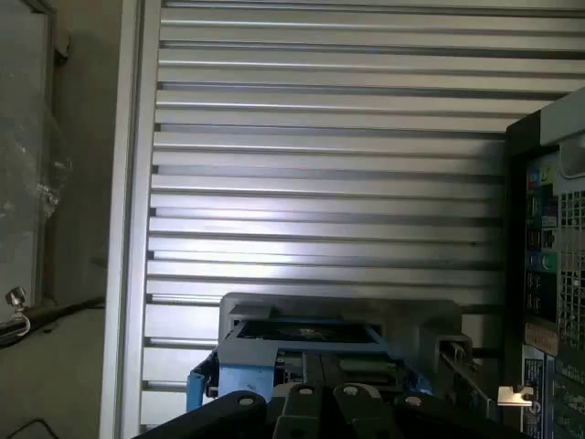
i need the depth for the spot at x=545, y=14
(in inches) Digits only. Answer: 13.1
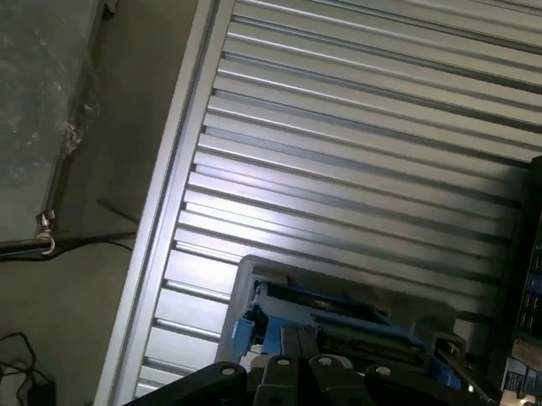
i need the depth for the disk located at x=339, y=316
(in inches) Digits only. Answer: 8.6
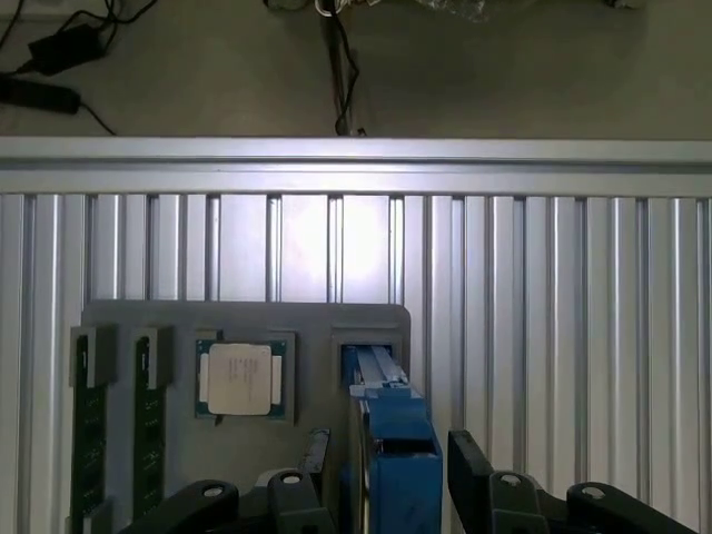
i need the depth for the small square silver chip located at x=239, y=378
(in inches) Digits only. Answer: 10.1
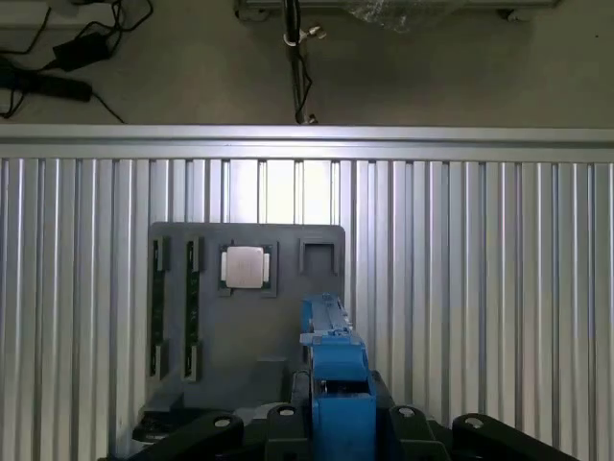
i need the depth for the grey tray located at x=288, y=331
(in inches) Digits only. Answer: 15.5
